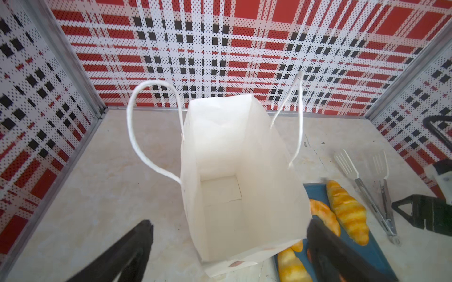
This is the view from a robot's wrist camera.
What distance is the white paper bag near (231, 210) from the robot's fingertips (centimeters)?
I estimate 33 centimetres.

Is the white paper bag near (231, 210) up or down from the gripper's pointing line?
Shift down.

